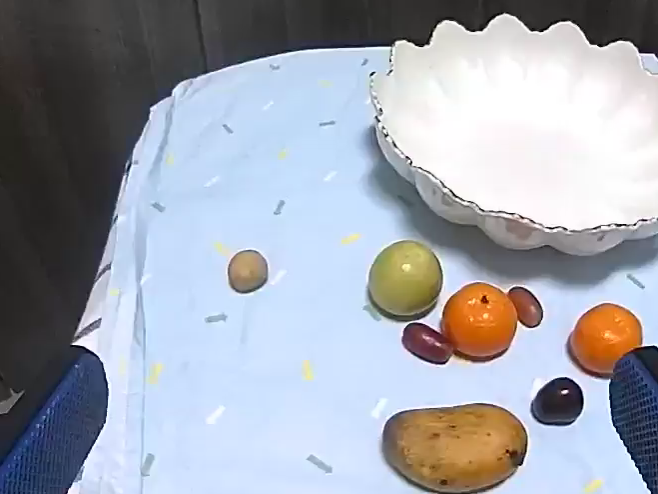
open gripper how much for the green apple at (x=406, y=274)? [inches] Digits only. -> 1.8
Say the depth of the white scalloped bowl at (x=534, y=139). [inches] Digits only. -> 20.7
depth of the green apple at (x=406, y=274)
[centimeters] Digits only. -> 37.3
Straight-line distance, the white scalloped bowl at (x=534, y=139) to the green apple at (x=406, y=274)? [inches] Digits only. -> 8.6
